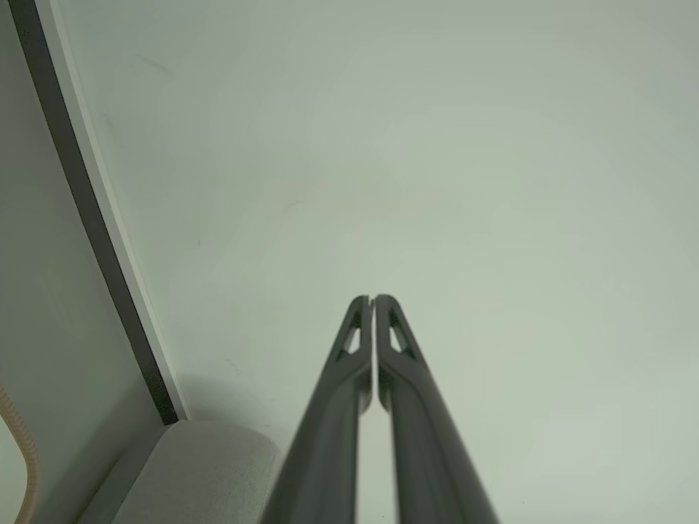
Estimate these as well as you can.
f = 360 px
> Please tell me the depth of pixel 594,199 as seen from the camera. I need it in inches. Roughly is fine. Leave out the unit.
22
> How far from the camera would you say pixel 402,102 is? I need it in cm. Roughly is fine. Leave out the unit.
52
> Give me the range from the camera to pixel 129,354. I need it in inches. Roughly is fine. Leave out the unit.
29
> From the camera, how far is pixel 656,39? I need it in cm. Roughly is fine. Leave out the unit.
46
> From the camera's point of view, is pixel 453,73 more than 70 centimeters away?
No
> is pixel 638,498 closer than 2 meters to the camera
Yes
